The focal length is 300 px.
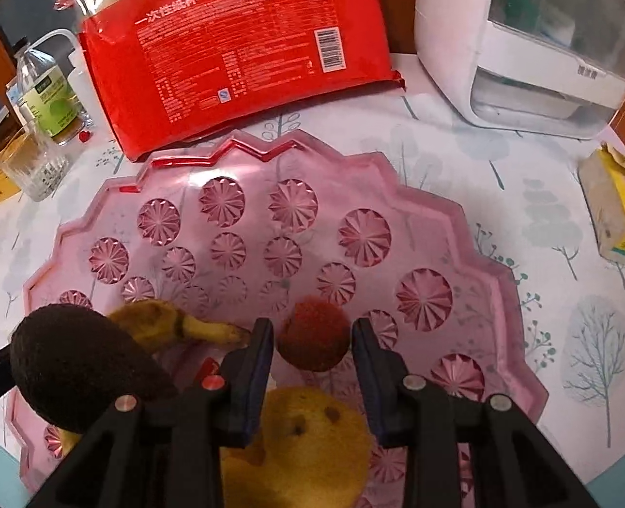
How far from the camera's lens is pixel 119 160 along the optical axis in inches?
10.60

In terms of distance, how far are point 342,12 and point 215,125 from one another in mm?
156

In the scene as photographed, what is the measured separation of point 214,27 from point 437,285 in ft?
0.80

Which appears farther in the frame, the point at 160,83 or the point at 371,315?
the point at 160,83

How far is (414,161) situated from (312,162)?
0.387 feet

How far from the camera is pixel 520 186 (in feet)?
0.68

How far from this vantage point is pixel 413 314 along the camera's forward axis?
133mm

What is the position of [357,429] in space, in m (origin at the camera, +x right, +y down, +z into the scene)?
(0.017, 0.068, 0.099)

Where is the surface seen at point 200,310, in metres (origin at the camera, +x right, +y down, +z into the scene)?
(-0.070, 0.036, 0.175)

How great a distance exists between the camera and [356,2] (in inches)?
7.53

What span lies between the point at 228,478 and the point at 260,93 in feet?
0.87

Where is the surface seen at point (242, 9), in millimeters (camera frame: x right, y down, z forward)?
(-57, -197, 173)

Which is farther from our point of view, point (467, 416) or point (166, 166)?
point (166, 166)

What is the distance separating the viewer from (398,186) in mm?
133

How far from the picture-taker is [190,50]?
0.18 m

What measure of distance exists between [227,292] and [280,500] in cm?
12.5

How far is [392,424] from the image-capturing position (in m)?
0.07

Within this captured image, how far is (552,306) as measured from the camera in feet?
0.52

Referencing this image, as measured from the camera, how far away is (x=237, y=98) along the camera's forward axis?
224mm

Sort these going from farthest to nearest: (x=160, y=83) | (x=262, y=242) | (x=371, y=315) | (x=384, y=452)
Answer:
(x=160, y=83) > (x=262, y=242) > (x=371, y=315) > (x=384, y=452)

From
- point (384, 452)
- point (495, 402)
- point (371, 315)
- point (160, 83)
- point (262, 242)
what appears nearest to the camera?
point (495, 402)

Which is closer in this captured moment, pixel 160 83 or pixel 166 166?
pixel 166 166

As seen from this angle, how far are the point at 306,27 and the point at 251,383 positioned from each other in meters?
0.26
